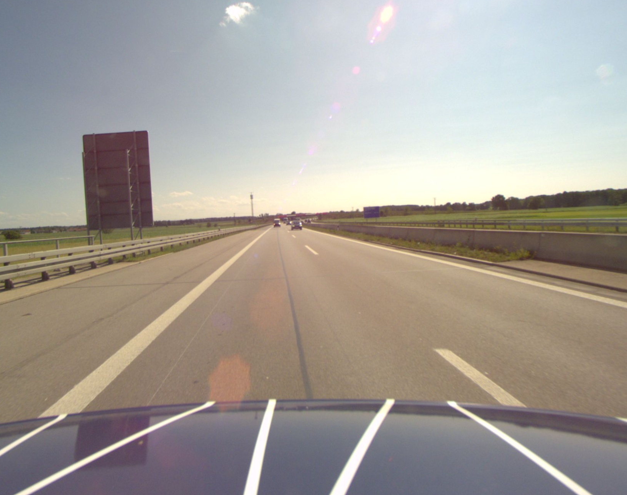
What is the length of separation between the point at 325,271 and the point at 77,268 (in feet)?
25.6

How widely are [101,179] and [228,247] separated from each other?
8.67 metres

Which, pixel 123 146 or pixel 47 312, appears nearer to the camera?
pixel 47 312

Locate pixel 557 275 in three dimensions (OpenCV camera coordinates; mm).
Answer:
(5868, 647, 9404)

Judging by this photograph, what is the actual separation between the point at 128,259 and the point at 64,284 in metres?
6.69

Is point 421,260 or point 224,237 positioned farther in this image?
point 224,237

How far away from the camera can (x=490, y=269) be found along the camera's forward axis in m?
11.1

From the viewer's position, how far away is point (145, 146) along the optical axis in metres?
19.0

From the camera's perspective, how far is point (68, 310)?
661cm

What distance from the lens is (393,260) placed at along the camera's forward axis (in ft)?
44.8

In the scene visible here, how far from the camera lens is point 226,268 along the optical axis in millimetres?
12460

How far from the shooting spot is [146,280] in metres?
10.1

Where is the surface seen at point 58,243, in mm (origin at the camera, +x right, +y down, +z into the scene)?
(-8784, -111, 11037)

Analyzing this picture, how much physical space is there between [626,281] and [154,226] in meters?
19.5

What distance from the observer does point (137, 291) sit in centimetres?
842

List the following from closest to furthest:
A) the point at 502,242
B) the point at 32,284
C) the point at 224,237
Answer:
1. the point at 32,284
2. the point at 502,242
3. the point at 224,237

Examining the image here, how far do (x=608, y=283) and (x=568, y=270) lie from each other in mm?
1645

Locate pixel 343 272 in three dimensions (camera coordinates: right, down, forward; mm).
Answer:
(850, 765, 11093)

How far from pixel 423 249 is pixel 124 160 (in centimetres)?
1701

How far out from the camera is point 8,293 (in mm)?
7692

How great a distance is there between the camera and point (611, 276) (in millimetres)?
8866

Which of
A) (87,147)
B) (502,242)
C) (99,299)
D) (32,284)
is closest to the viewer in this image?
(99,299)

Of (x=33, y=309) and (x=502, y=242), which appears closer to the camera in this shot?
(x=33, y=309)
